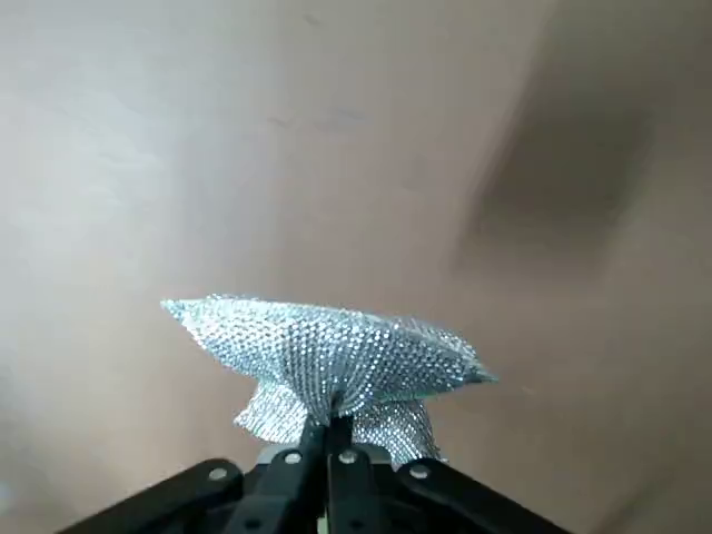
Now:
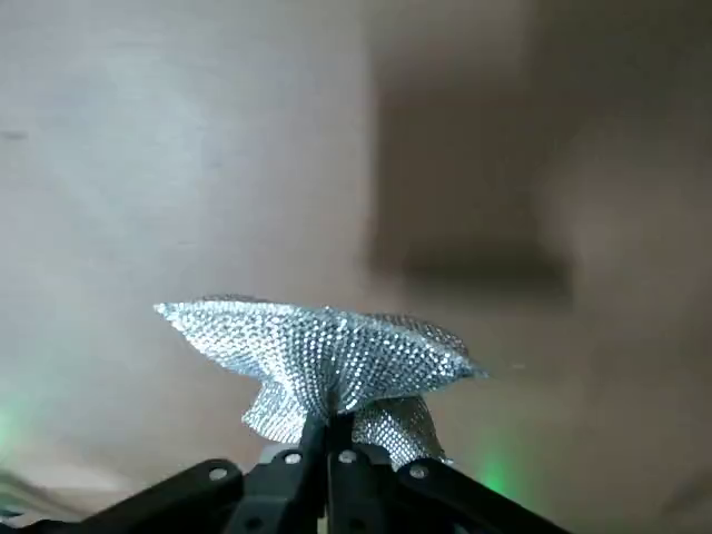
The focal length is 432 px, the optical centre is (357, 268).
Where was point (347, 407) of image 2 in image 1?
moved
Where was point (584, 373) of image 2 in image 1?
[558, 396]
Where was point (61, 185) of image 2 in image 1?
[255, 157]
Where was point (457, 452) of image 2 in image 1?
hidden
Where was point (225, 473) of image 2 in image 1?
on the gripper
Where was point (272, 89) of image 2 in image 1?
[463, 142]
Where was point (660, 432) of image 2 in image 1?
[589, 460]
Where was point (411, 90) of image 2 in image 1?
[541, 168]
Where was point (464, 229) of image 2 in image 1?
[530, 263]
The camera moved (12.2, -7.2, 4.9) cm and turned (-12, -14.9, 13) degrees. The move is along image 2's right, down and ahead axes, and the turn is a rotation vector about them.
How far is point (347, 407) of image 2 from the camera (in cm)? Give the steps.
Same point in image 1: it moved, so can't triangulate
Estimated depth ≈ 13.4 cm
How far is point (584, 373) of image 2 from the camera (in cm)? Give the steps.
Same point in image 1: (558, 396)
Lens distortion: small
Corrected for the turn = (558, 396) rotated by (12, 14.9, -13) degrees = (726, 248)
Parallax in x = 726 - 584 = 142 px
Pixels from centre = 726 - 357 = 369 px
Depth = (focal length × move right - pixels from centre × move ahead) / parallax = (432 × 12.2 - 369 × 4.9) / 142 = (5270.4 - 1808.1) / 142 = 3462.3 / 142 = 24.4 cm
